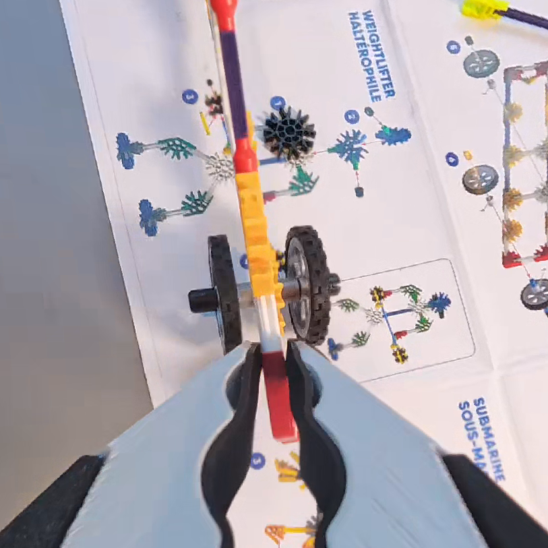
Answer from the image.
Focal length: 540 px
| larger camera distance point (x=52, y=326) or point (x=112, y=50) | Point (x=112, y=50) |
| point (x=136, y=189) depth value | 24.5 centimetres |
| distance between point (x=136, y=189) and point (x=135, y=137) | 2.3 centimetres |
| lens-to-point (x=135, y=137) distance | 25.3 centimetres |
